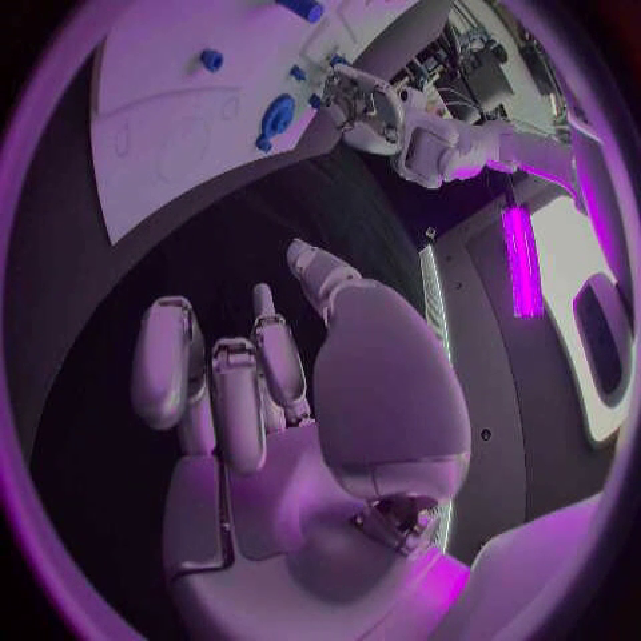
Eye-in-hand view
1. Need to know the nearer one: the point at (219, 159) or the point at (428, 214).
the point at (219, 159)
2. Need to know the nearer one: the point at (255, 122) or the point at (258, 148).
the point at (255, 122)
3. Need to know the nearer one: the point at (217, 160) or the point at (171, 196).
the point at (171, 196)
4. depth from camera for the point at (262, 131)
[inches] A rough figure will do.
8 inches
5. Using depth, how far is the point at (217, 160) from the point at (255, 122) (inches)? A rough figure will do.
3 inches
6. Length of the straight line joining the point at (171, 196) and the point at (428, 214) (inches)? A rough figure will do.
129 inches
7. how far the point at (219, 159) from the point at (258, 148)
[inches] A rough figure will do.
3 inches
